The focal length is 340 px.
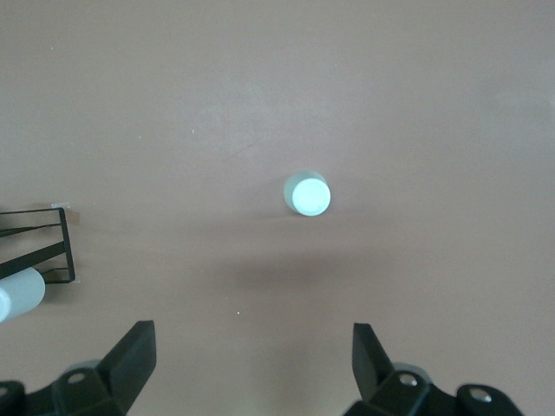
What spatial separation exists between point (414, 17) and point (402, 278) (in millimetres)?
437

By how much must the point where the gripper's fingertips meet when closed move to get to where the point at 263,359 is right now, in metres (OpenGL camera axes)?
(-0.020, -0.217, -0.453)

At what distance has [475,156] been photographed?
0.569 metres

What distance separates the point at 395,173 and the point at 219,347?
44.0 centimetres

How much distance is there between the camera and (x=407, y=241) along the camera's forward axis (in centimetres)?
58.9

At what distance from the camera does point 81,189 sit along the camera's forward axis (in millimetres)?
563

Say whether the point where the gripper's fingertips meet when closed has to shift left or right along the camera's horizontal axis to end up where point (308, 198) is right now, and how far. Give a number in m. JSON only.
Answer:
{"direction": "right", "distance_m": 0.052}

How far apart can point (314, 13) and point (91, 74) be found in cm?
37.1

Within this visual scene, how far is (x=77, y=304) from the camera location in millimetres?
593

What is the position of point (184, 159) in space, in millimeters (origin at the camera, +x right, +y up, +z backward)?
(-159, 83, -560)

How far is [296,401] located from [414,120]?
0.553 m

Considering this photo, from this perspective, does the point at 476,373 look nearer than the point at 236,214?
No

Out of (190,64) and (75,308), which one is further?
(75,308)

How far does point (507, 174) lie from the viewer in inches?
22.63

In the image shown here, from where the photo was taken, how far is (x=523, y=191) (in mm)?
579

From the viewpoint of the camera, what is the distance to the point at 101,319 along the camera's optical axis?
1.962 feet

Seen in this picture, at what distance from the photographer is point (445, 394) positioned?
0.347ft

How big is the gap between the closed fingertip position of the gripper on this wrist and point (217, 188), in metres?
0.426

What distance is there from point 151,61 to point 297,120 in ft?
0.828

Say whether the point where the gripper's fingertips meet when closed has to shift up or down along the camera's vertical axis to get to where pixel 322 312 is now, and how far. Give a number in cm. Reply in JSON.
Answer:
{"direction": "down", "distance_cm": 12.7}

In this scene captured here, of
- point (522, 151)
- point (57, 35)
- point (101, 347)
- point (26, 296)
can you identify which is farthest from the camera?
point (101, 347)

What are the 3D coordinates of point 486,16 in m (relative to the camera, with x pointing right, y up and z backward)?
(0.333, 0.312, -0.536)

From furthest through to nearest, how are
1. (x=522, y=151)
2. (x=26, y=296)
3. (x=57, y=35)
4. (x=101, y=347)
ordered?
(x=101, y=347) → (x=522, y=151) → (x=57, y=35) → (x=26, y=296)

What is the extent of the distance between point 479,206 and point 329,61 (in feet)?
1.181

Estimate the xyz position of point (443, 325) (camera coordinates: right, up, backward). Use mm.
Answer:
(302, -214, -614)

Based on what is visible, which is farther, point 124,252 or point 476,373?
point 476,373

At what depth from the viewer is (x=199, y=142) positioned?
556 millimetres
